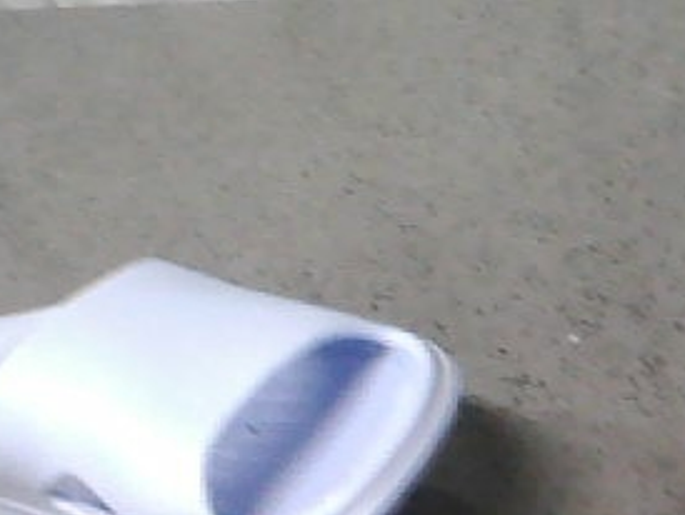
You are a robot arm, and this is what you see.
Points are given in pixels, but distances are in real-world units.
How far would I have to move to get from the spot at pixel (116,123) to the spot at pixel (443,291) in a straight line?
approx. 28 centimetres
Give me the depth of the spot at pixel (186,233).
approx. 55 centimetres
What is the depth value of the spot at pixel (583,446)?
approx. 36 centimetres
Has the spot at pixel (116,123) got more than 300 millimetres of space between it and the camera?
yes
